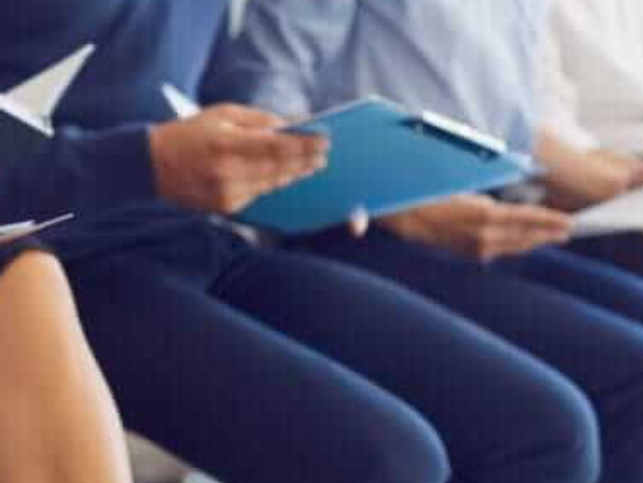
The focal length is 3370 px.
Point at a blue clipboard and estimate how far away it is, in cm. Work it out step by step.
Position in the image: (386, 168)
Edges: (236, 217), (503, 144)
Apparent span = √((503 − 236)² + (217 − 144)²) = 277 px
Real span ≈ 21.8 cm
Depth = focal length × real span ÷ apparent span = 3370 × 21.8 ÷ 277 = 265.2 cm
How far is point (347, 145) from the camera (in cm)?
257.9
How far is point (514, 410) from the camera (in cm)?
265.9
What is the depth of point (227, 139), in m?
2.53
